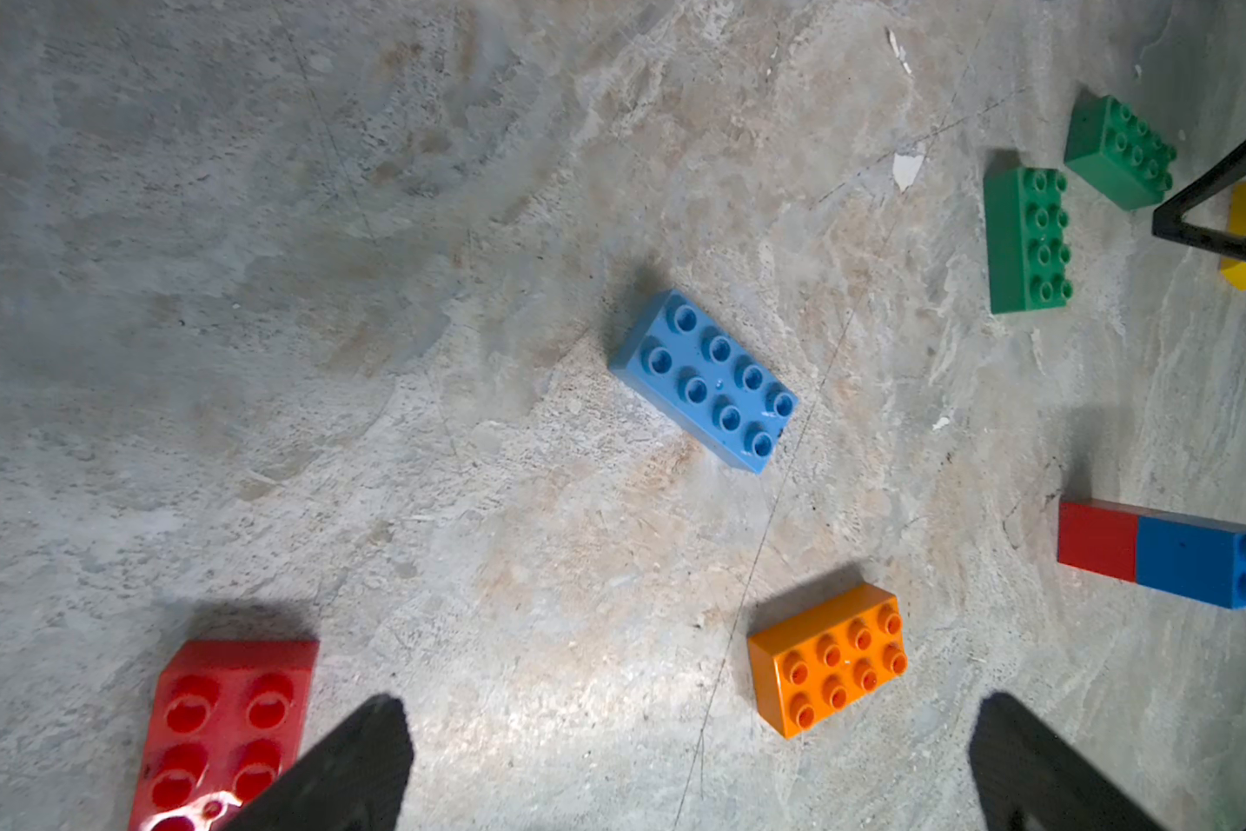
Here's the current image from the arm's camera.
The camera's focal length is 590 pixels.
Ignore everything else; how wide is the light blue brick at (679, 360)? roughly 33 mm
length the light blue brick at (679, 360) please I make the light blue brick at (679, 360) about 65 mm.
